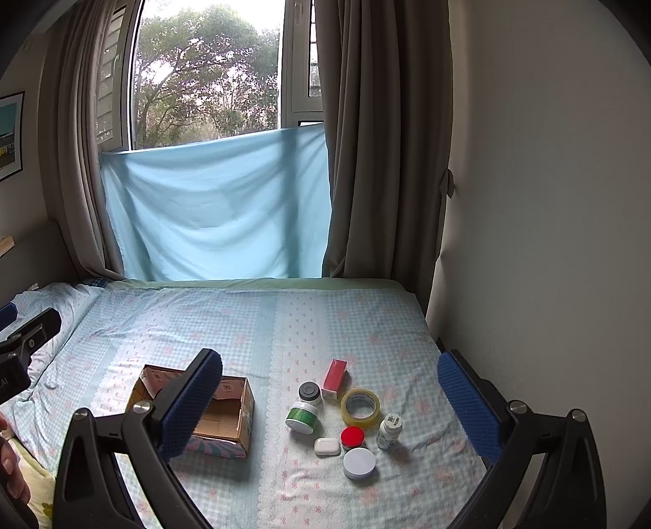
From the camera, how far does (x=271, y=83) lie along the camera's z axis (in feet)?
3.018

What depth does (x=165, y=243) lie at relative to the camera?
3.889ft

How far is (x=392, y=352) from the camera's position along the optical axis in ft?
2.383

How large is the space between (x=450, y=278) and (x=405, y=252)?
0.747 feet

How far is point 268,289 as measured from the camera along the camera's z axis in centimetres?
100.9

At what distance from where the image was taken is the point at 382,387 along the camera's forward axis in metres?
0.616

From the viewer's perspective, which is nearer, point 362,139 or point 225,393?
point 225,393

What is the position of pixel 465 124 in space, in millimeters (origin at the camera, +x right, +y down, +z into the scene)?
(502, -515, 722)

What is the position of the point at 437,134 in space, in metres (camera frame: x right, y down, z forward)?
(0.414, -0.489, 0.799)

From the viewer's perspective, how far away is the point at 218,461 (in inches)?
16.40

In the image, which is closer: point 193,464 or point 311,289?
point 193,464

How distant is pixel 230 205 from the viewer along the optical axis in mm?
1124

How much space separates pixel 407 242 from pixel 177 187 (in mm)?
1101

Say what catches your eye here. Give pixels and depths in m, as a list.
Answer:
- black-lidded jar (309,392): 0.569 m
- white bottle (389,430): 0.427 m
- red box (334,379): 0.612 m
- green-banded jar (302,417): 0.491 m
- red cap (352,436): 0.469 m
- white lid (359,462): 0.406 m

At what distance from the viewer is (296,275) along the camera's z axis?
133.5 centimetres

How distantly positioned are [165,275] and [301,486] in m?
1.336

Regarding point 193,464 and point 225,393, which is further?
point 225,393

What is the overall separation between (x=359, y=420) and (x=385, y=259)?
2.338 ft
